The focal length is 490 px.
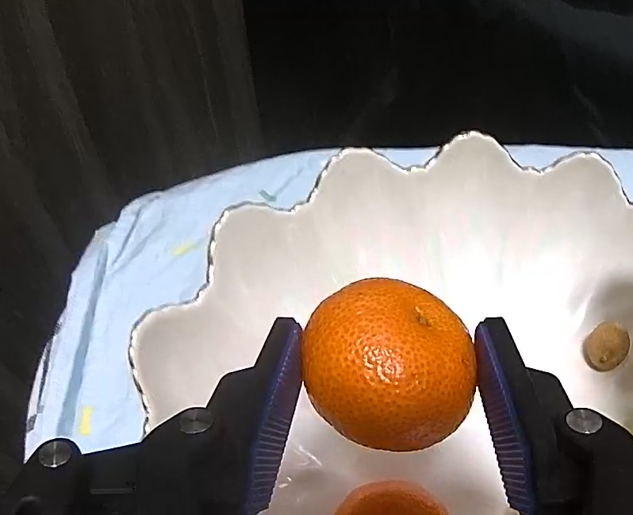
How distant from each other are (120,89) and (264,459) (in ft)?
1.49

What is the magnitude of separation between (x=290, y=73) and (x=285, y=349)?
1.627 ft

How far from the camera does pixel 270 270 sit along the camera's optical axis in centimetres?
20.6

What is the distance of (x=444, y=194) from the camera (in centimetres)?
22.6

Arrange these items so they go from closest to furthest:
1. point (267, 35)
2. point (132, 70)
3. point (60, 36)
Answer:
point (60, 36) < point (132, 70) < point (267, 35)

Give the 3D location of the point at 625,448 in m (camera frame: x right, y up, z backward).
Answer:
(0.047, -0.032, -0.062)

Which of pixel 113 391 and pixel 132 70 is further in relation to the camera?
pixel 132 70

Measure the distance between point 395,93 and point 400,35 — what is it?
0.235 feet

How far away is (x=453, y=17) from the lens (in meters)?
0.40

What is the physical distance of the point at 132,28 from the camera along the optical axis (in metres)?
0.42

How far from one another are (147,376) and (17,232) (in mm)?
308

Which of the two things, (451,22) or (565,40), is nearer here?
(565,40)

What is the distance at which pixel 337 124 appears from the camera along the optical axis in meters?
0.57

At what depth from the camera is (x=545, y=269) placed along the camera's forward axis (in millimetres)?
226

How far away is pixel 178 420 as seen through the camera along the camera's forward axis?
81 mm

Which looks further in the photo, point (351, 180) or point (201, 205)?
point (201, 205)

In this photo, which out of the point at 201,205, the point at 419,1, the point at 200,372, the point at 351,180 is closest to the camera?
the point at 200,372

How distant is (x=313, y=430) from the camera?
203 millimetres

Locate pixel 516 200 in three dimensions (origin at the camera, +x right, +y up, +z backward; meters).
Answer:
(0.098, 0.027, -0.223)

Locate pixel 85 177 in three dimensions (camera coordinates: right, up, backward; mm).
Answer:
(-232, 73, -442)

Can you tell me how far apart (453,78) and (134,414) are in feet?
1.36

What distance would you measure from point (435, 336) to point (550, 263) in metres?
0.15

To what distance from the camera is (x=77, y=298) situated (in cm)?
25.6
